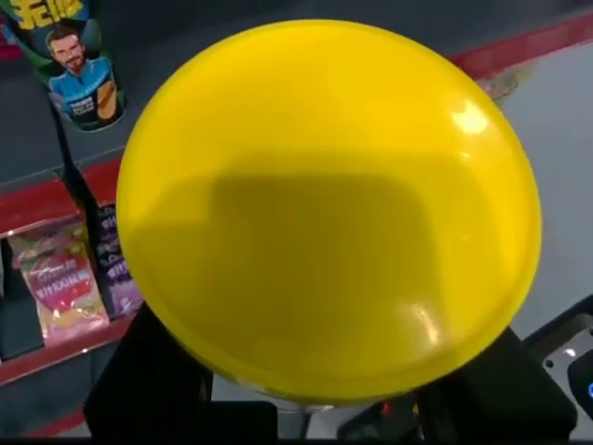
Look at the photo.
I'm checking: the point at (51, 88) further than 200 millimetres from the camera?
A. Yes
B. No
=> A.
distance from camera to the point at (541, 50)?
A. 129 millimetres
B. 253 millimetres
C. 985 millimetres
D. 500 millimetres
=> D.
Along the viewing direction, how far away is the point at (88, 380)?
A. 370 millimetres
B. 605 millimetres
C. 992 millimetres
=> C.
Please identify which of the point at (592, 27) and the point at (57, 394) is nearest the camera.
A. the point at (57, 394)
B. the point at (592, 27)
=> B.
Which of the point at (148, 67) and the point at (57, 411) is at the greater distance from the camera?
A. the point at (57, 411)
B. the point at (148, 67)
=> A.
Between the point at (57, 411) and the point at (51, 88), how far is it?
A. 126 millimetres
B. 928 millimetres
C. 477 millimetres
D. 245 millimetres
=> B.
